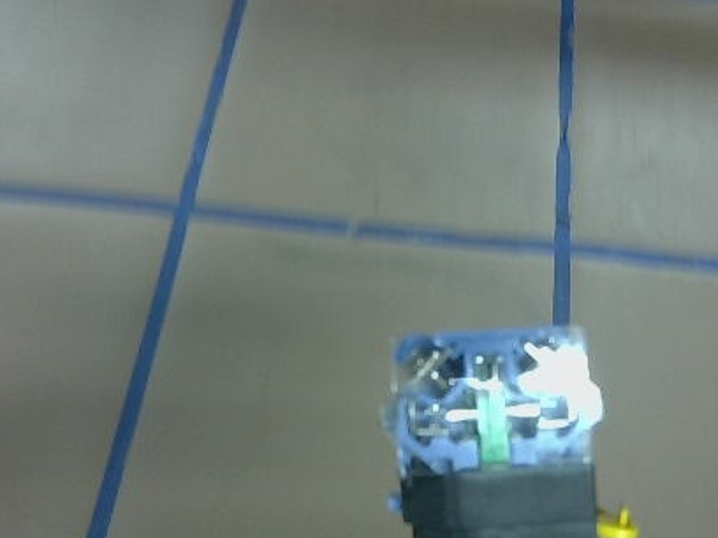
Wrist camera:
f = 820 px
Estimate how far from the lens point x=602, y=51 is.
589 millimetres.
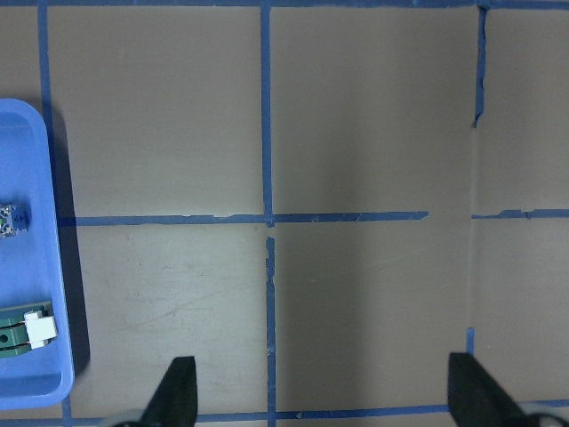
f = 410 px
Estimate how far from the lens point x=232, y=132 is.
459 millimetres.
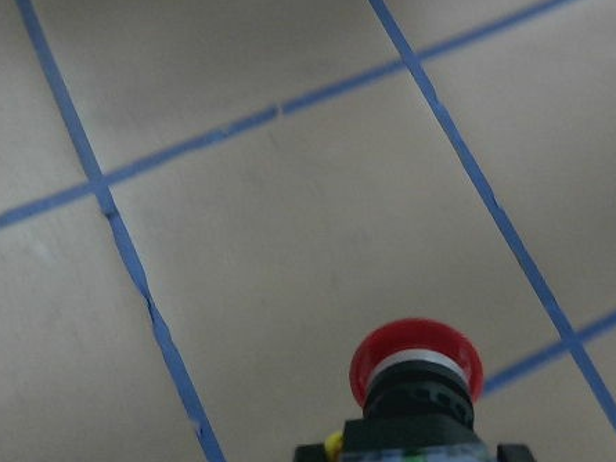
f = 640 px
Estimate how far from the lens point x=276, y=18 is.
490 millimetres.
